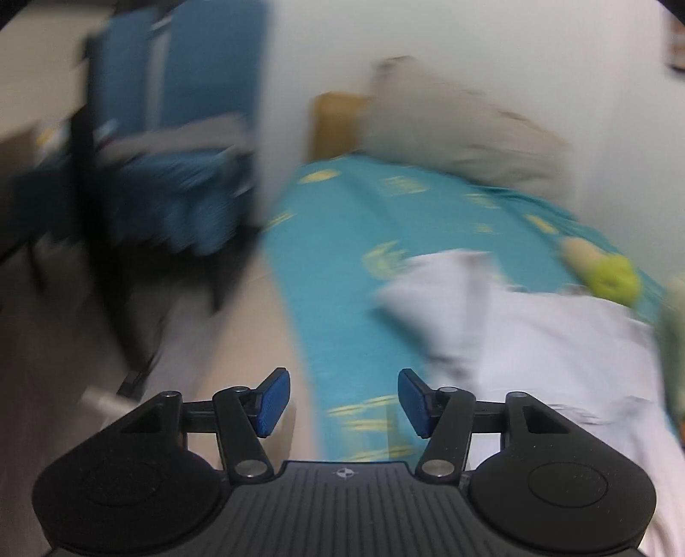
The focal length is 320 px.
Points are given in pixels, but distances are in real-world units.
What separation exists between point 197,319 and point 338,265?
0.603m

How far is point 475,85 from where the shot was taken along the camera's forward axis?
77.7 centimetres

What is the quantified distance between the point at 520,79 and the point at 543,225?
0.571 m

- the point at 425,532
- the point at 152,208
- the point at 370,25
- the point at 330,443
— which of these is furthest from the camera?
the point at 370,25

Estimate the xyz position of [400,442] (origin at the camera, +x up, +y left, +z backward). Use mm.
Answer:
(-81, -31, -164)

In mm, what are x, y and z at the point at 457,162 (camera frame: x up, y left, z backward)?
(343, -285, -722)

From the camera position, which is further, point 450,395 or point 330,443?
point 330,443

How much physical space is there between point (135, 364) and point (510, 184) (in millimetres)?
1005

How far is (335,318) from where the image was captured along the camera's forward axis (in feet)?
0.794

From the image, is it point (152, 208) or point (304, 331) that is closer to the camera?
point (304, 331)

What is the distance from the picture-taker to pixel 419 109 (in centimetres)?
68.7

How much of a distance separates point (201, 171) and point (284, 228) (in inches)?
12.44

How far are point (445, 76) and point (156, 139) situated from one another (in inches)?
30.64

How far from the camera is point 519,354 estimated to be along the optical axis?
0.219 metres

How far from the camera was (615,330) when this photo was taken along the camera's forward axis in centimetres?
25.2

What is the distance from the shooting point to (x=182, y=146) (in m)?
0.560

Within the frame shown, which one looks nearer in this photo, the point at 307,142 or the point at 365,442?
the point at 365,442

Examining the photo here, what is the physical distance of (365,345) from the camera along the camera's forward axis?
0.225 meters

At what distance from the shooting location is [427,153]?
2.365 ft

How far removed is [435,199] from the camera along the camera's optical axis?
564mm

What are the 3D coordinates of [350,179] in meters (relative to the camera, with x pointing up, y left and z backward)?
(0.223, -0.011, -0.575)

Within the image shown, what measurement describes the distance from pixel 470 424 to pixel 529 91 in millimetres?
1157

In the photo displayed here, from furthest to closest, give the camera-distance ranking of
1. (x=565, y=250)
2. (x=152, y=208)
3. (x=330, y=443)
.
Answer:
1. (x=152, y=208)
2. (x=565, y=250)
3. (x=330, y=443)
